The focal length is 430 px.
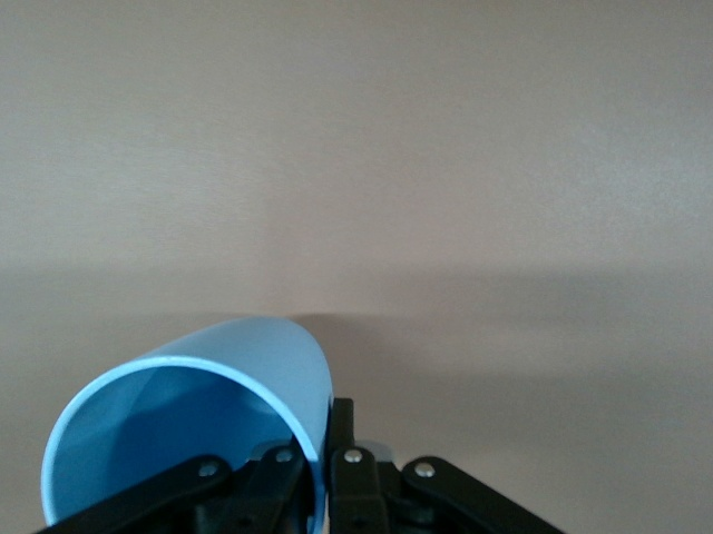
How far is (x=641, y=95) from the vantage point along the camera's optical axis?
8.88 inches

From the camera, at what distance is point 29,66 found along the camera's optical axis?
22.5 cm

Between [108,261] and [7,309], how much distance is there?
64 millimetres

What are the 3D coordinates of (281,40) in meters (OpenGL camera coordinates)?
(-0.041, 0.119, -0.224)

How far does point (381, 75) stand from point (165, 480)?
0.668ft

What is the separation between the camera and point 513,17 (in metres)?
0.222

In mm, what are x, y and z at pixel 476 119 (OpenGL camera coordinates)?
(62, 79, -227)

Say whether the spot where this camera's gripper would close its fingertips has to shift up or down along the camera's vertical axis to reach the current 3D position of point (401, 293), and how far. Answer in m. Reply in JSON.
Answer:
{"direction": "up", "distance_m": 0.046}

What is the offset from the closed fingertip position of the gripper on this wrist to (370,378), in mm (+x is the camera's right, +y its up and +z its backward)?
(17, -2, -77)

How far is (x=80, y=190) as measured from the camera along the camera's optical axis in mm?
231

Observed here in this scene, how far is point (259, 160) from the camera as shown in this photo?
22.9 cm

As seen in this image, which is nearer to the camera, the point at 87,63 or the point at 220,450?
the point at 220,450

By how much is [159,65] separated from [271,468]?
21.2 cm

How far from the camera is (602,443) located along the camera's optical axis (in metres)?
0.244

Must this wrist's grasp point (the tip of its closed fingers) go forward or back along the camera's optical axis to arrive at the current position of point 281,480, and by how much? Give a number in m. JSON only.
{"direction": "back", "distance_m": 0.057}

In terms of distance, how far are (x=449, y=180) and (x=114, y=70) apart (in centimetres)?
18.7

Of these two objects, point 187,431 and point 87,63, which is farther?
point 87,63

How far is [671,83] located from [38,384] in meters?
0.383

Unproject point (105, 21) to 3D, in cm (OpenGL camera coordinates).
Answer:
(-13.3, 12.9, -22.3)

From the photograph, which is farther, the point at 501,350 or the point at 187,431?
the point at 501,350

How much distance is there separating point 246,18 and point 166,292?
0.498 ft

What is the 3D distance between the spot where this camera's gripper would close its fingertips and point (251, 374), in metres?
0.055

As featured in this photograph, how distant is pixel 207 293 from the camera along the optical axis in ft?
0.775

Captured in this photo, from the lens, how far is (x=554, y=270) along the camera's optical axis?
0.235m

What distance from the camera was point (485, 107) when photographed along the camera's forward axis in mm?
226
